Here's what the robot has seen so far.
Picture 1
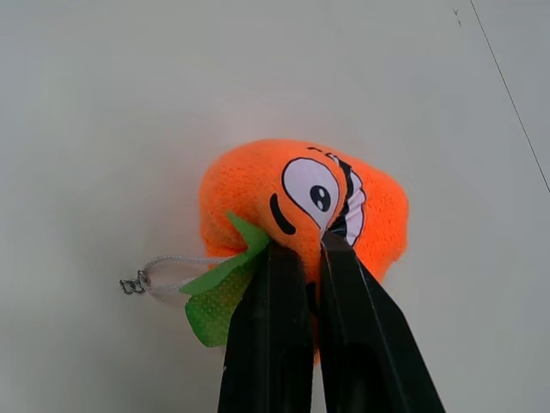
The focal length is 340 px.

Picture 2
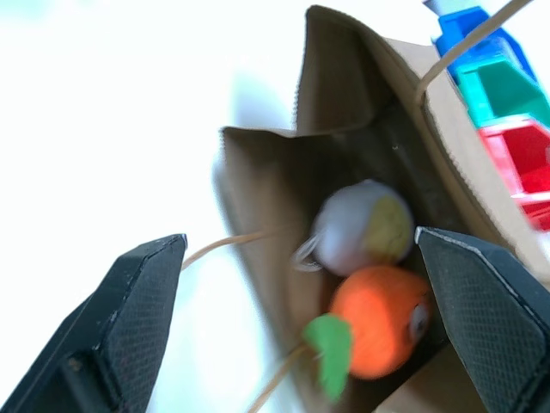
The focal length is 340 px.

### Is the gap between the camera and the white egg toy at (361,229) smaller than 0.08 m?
no

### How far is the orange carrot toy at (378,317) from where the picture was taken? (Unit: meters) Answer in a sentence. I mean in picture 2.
The orange carrot toy at (378,317) is at a depth of 0.170 m.

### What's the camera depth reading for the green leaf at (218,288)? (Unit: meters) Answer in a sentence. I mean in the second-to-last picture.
Relative to the camera, the green leaf at (218,288) sits at a depth of 0.087 m.

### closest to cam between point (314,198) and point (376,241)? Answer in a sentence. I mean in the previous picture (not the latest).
Of point (314,198) and point (376,241), the shallower in depth is point (314,198).

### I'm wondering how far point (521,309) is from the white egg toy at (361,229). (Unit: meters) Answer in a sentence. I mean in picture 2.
Taking depth into account, the white egg toy at (361,229) and point (521,309) are 0.142 m apart.

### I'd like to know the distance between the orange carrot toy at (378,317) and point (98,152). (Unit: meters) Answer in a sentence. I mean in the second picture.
A straight line from the orange carrot toy at (378,317) to point (98,152) would be 0.172 m long.

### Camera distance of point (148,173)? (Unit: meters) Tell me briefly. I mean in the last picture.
The camera sees point (148,173) at a depth of 0.193 m.

